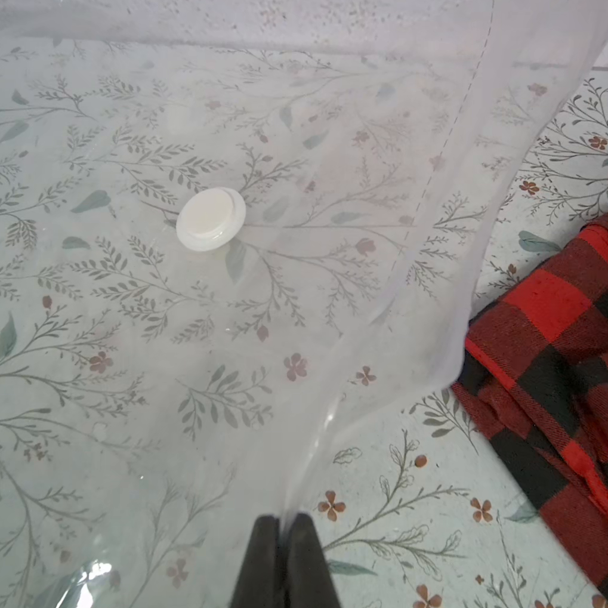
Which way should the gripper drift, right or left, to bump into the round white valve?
Left
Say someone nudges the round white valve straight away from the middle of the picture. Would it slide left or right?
Left
